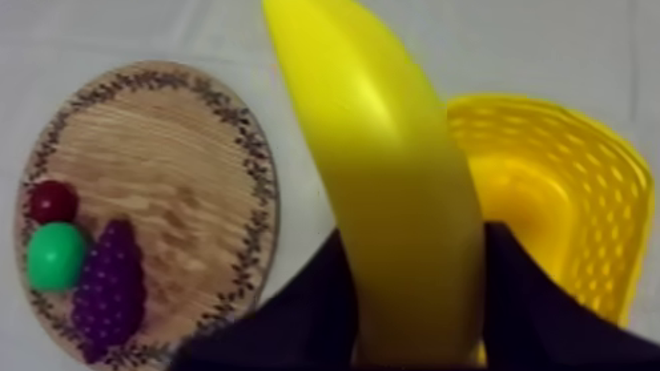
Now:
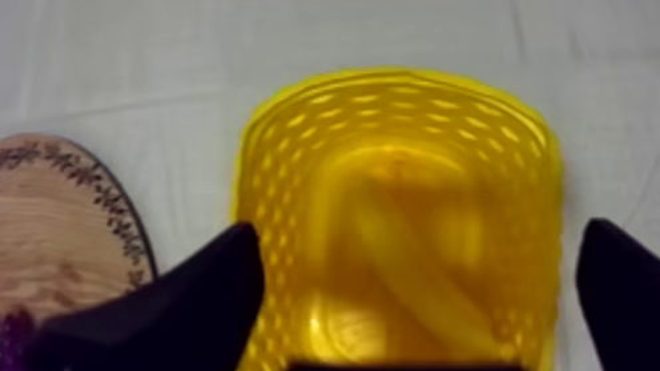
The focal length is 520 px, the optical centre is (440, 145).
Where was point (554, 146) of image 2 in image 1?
[651, 191]
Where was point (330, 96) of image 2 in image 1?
[491, 110]
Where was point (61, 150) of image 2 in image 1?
[211, 88]
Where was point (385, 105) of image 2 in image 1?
[527, 129]
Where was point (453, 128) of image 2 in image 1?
[570, 159]
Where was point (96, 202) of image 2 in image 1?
[236, 142]
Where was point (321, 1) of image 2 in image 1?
[476, 27]
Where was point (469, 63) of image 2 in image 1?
[587, 111]
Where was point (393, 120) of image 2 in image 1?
[525, 142]
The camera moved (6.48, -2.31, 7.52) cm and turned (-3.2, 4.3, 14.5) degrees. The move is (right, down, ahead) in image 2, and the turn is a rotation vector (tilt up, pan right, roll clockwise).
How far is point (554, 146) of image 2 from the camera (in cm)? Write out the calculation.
Match in image 1: (651, 191)
Lens distortion: too large to triangulate
Estimated depth ≈ 29.4 cm
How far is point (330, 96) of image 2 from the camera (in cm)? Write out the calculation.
Match in image 1: (491, 110)
Lens distortion: small
Corrected for the turn = (491, 110) rotated by (3.2, -4.3, -14.5) degrees = (438, 74)
Shift in x = 438 − 330 = 108 px
Pixels from centre = 438 − 440 = -2 px
Depth = (focal length × move right − pixels from centre × move ahead) / shift = (520 × 6.48 − (-2) × 7.52) / 108 = (3369.6 − (-15.04)) / 108 = 3384.64 / 108 = 31.3 cm
